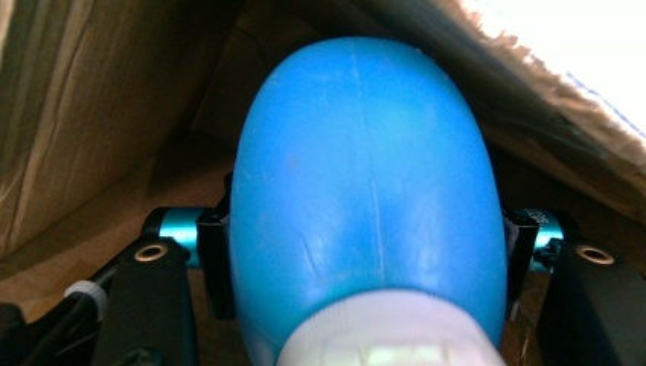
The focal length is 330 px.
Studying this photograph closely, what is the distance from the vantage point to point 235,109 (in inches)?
8.19

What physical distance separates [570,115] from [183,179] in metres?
0.150

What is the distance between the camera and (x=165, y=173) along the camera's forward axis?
5.94 inches

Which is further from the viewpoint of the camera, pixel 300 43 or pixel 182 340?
pixel 300 43

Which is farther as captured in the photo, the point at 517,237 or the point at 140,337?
the point at 517,237

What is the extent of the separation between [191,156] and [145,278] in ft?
0.419

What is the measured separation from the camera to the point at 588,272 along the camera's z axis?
0.211 ft

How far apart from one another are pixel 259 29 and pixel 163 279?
170 mm

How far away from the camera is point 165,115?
14.6 cm

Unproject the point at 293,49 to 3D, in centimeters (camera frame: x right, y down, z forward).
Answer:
(-1.8, -8.0, 19.7)

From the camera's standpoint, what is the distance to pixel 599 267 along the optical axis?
6.6cm

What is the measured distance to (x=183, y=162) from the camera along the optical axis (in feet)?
0.559

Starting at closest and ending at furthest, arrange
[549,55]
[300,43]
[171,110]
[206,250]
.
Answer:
[549,55] → [206,250] → [171,110] → [300,43]

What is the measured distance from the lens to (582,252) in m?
0.070

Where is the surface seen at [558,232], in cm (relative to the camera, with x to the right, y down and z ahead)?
(6.0, 1.3, 8.3)

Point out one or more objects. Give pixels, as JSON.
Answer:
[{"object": "white cap", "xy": [389, 340]}, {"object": "rounded blue bottle", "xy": [366, 170]}]

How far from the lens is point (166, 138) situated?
0.541 feet
